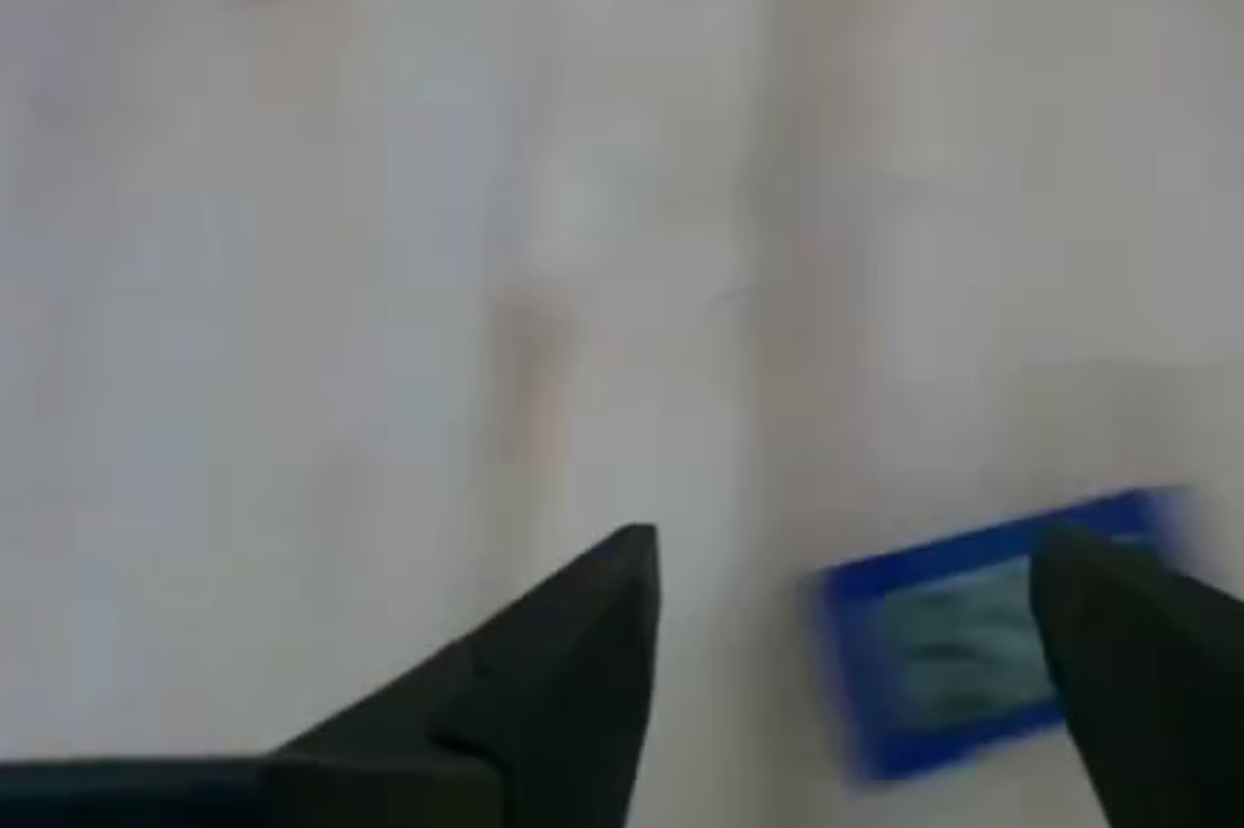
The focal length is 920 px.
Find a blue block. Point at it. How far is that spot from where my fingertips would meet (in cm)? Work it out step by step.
Where the fingertips would meet: at (841, 554), depth ≈ 11.0 cm
Blue block: at (962, 654), depth ≈ 15.4 cm
Ahead = object depth - fingertip depth = 15.4 - 11.0 = 4.4 cm
Right of the fingertips ≈ 2.5 cm
Down from the fingertips ≈ 2.5 cm
Straight-line distance = √(ahead² + right² + down²) = √(4.4² + 2.5² + 2.5²) = 5.6 cm
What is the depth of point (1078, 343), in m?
0.177
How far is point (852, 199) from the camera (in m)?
0.181
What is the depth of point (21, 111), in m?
0.173
